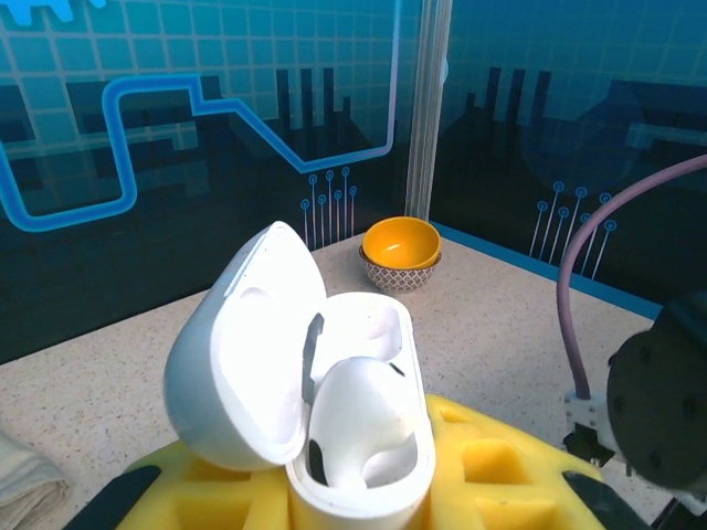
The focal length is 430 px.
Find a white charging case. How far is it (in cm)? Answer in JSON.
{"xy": [236, 407], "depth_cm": 5.0}
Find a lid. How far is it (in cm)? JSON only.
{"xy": [271, 300], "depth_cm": 7.4}
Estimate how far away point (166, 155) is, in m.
0.539
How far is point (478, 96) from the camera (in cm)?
75.5
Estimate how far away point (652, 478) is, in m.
0.155
